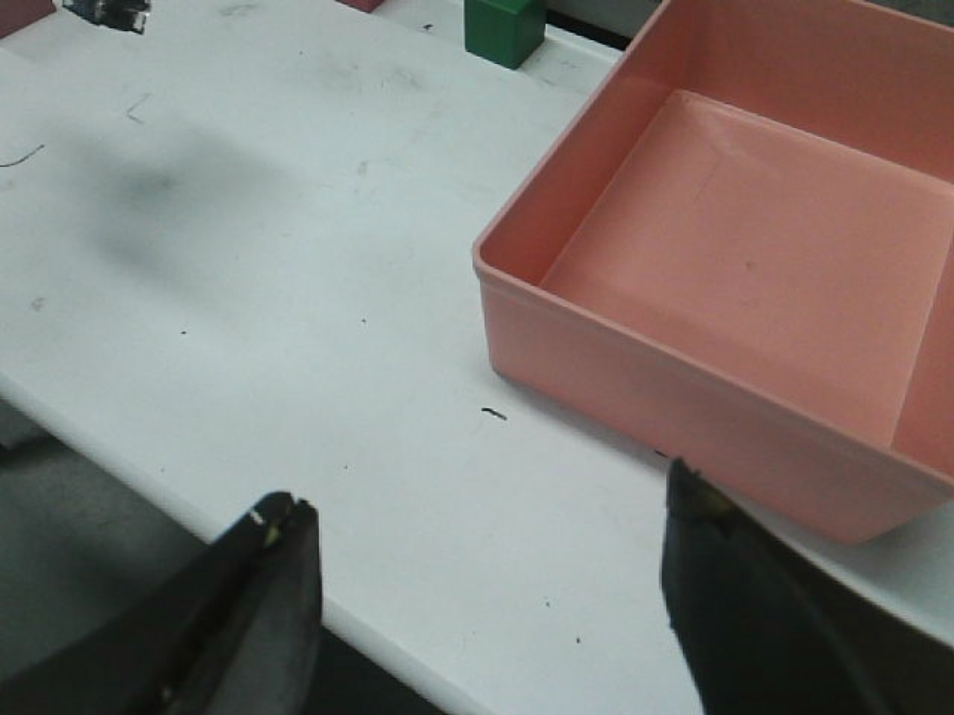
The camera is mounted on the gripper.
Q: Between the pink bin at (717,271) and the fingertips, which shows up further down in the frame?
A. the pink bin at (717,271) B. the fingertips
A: B. the fingertips
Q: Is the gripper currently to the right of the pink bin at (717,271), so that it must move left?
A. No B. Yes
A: A. No
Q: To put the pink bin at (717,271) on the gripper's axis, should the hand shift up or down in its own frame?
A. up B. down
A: B. down
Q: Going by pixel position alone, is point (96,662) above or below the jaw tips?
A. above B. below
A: B. below
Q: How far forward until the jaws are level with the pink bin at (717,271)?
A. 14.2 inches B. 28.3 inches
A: A. 14.2 inches
